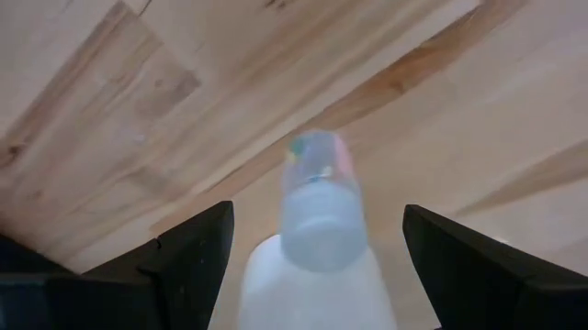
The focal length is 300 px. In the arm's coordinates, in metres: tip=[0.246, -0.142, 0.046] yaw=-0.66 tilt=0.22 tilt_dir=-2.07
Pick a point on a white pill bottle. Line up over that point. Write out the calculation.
White pill bottle: at (316, 266)
Where the gripper would land: (323, 219)
Offset right in the image ≈ -0.002 m
Offset up in the image ≈ -0.020 m
Image right, in the arm's axes = (cos(yaw), sin(yaw)) = (cos(-0.66), sin(-0.66)) = (0.790, -0.613)
Image up, in the arm's axes = (-sin(yaw), cos(yaw)) = (0.613, 0.790)
Move = offset right × image right + offset up × image up = -0.002 × (0.790, -0.613) + (-0.020) × (0.613, 0.790) = (-0.014, -0.015) m
Target = tip + move = (0.246, -0.142) + (-0.014, -0.015) = (0.232, -0.157) m
Distance to move = √((-0.014)² + (-0.015)²) = 0.021 m
Lined up already (within 0.02 m)? 0.021 ≥ 0.02, so no
